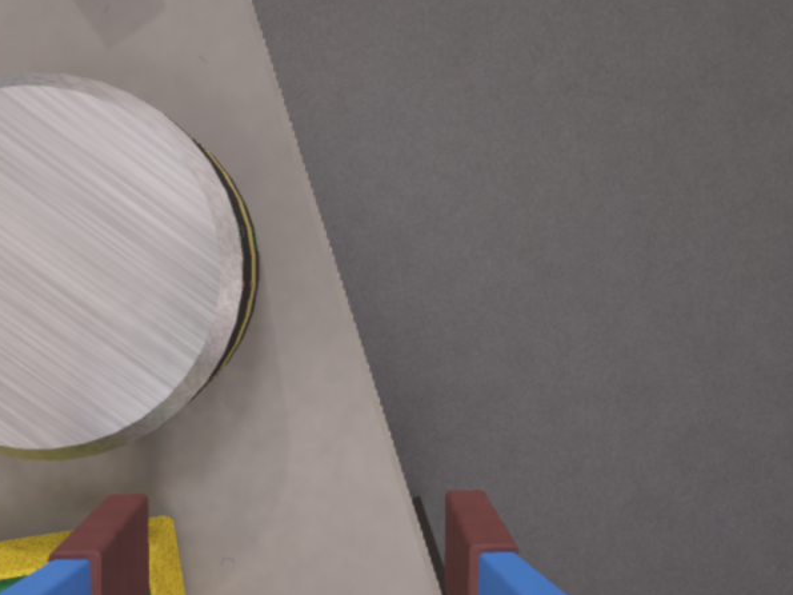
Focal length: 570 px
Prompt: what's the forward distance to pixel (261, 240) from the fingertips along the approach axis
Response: about 33 mm

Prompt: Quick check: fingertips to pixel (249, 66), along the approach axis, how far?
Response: about 32 mm

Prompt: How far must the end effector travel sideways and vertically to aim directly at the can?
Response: left: 45 mm, up: 62 mm

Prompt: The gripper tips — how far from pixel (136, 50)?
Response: about 132 mm

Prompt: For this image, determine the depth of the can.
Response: about 121 mm

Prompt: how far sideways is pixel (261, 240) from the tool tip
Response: left: 12 mm

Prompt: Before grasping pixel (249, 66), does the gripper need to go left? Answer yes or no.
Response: yes

